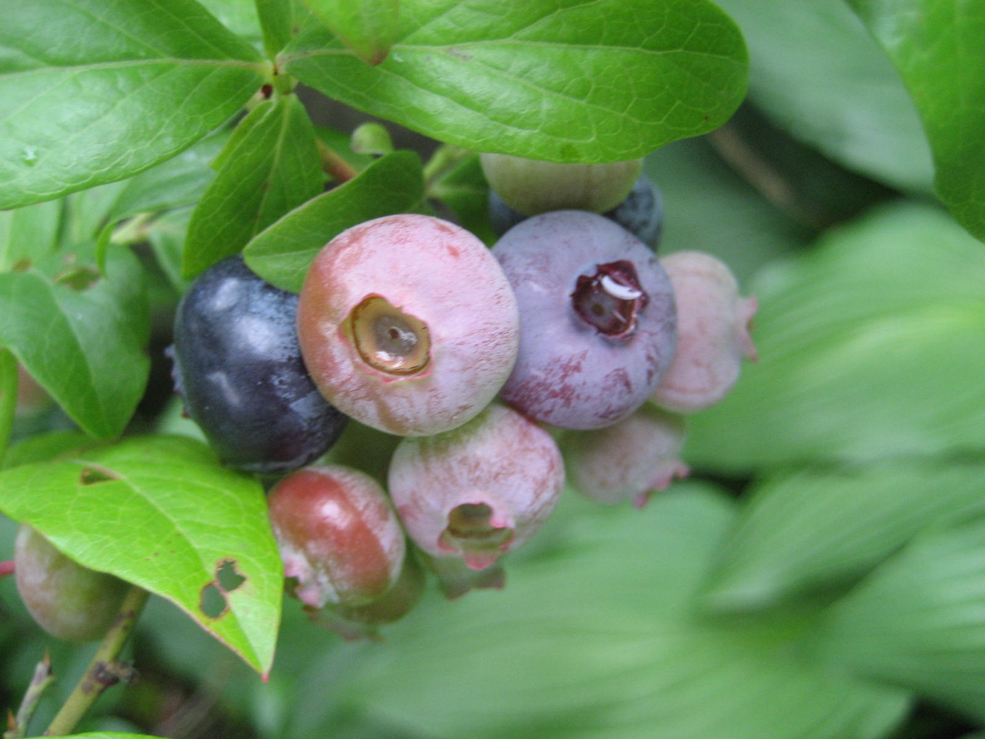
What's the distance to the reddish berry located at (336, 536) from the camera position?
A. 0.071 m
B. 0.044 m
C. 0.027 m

A

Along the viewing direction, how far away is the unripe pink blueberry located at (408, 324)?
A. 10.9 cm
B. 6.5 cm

B

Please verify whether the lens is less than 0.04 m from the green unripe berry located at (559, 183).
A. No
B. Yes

A

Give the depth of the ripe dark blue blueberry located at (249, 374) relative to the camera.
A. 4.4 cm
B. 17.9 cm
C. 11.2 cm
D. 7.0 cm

D

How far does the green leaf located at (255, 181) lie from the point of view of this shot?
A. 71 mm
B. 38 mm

A

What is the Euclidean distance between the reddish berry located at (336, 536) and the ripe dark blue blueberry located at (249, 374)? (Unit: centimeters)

1.2 cm

